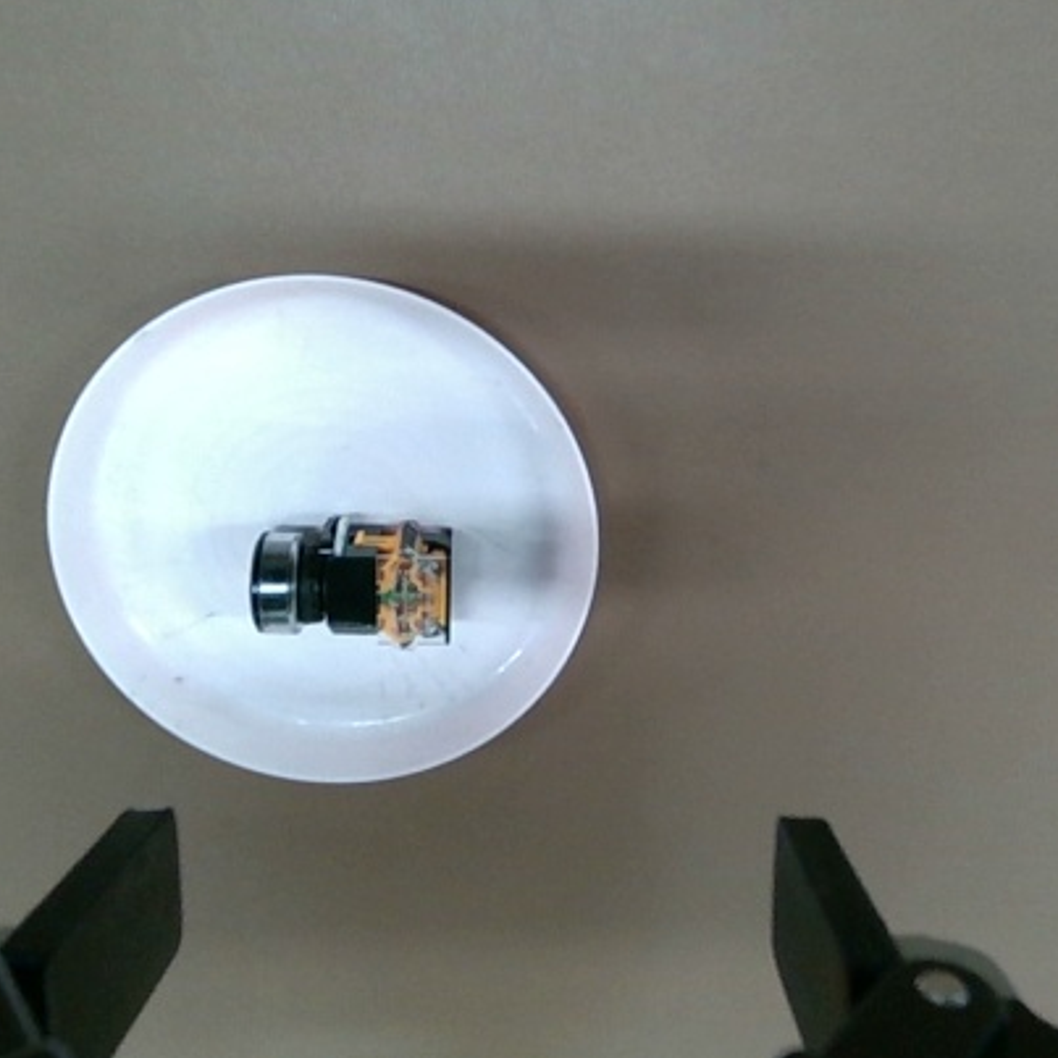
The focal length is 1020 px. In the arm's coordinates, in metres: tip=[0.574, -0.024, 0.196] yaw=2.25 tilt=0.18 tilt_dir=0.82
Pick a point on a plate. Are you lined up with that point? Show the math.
Plate: pixel (292, 400)
Spot straight below the gripper: (501, 479)
Offset right in the picture ≈ -0.070 m
Offset up in the picture ≈ 0.030 m
Picture right, in the arm's axes = (cos(yaw), sin(yaw)) = (cos(2.25), sin(2.25)) = (-0.628, 0.778)
Picture up, in the arm's axes = (-sin(yaw), cos(yaw)) = (-0.778, -0.628)
Move = offset right * picture right + offset up * picture up = -0.070 * (-0.628, 0.778) + 0.030 * (-0.778, -0.628) = (0.021, -0.073) m
Target = tip + move = (0.574, -0.024) + (0.021, -0.073) = (0.595, -0.097) m
Length of the move = sqrt(0.021^2 + (-0.073)^2) = 0.076 m
Lined up (within 0.02 m)? 0.076 >= 0.02, so no
